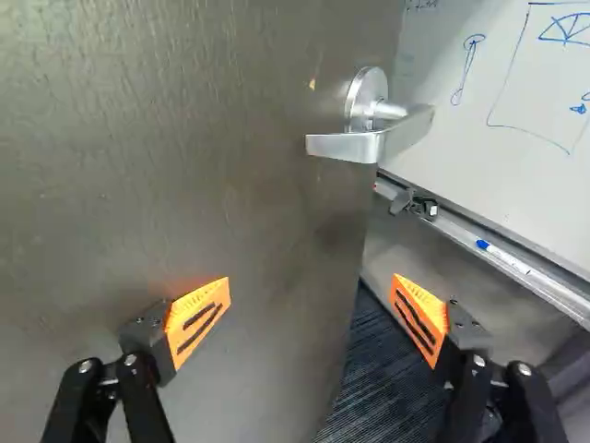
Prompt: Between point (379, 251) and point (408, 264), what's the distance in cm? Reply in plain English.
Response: The real-world distance between point (379, 251) and point (408, 264) is approximately 20.2 cm.

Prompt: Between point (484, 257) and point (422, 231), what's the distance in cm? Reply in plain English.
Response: The real-world distance between point (484, 257) and point (422, 231) is approximately 40.2 cm.

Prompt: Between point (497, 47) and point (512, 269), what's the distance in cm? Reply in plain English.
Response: The real-world distance between point (497, 47) and point (512, 269) is approximately 48.7 cm.

